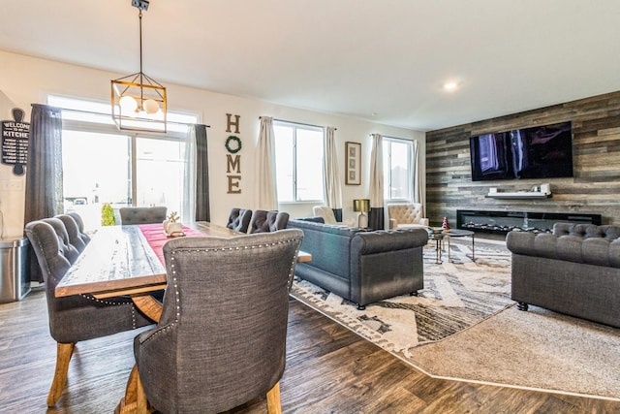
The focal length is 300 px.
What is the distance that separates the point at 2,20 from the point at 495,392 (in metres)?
5.19

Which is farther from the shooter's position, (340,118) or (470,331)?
(340,118)

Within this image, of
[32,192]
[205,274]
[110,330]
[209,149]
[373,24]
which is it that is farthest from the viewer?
[209,149]

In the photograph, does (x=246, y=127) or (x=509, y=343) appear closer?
(x=509, y=343)

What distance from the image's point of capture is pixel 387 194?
7746 millimetres

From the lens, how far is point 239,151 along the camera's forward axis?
5.33 metres

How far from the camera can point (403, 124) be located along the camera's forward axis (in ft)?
24.8

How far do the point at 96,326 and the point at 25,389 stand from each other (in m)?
0.63

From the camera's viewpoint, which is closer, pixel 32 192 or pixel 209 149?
pixel 32 192

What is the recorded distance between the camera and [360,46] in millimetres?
3541

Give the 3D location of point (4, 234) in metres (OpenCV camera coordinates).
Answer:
(-3.78, 0.34, 3.70)

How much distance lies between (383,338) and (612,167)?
19.3 ft

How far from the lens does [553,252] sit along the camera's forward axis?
2.57 meters

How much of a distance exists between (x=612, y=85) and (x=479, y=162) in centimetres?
255

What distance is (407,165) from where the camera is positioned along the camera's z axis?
8.13 m

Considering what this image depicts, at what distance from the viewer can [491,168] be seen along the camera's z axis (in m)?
6.84

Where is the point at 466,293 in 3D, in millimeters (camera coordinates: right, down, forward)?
(1747, 963, 3344)

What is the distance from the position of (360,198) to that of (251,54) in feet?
13.8

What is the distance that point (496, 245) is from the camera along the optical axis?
6.19 meters

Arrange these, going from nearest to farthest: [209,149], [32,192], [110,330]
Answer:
[110,330]
[32,192]
[209,149]

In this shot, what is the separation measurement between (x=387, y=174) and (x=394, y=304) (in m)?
5.23

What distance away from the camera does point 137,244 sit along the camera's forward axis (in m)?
2.20

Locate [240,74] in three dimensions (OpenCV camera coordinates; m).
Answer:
(-1.00, -1.92, 4.33)
